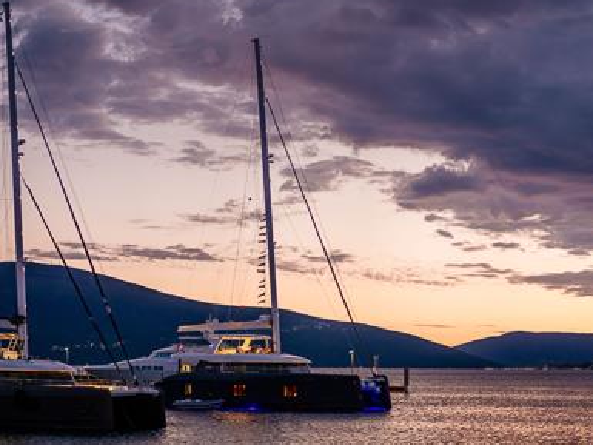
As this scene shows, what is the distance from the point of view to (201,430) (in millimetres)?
79736

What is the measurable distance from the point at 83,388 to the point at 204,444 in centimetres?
768

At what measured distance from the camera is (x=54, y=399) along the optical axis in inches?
2703

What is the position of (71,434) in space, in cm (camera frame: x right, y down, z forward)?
(-1279, 1209, 6929)

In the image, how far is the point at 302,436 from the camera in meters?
76.4

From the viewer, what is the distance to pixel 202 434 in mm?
76297

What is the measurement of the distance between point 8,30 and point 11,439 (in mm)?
23768

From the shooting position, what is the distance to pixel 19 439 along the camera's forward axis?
2666 inches

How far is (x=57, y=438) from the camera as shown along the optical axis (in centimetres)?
6798

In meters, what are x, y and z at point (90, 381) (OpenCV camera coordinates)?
(-12.28, 9.44, 72.47)

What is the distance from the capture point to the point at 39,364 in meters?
69.3

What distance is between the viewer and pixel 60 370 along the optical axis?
6921cm

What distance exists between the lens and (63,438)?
67.7m

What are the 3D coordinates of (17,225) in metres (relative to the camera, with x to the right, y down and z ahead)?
(-16.02, 0.18, 69.93)
